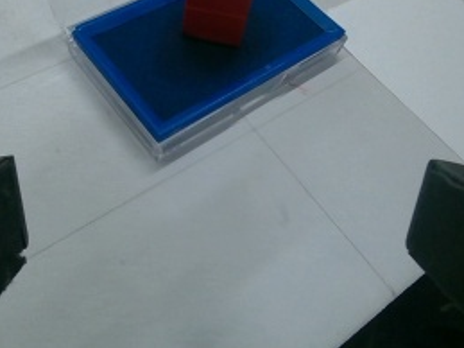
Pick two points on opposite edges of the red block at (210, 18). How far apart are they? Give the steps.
Real span ~ 3.3 cm
Opposite edges: (183, 18), (246, 18)
Span in the image = 246 - 183 = 63 px
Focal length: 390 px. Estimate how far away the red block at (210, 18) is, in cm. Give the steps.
Distance from the camera = focal length * real span / span in the image = 390 * 3.3 / 63 = 20.4 cm
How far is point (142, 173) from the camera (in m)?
0.193
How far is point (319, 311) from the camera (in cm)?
17.3
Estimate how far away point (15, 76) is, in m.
0.211
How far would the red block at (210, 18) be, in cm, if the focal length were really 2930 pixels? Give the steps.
Distance from the camera = focal length * real span / span in the image = 2930 * 3.3 / 63 = 153.5 cm
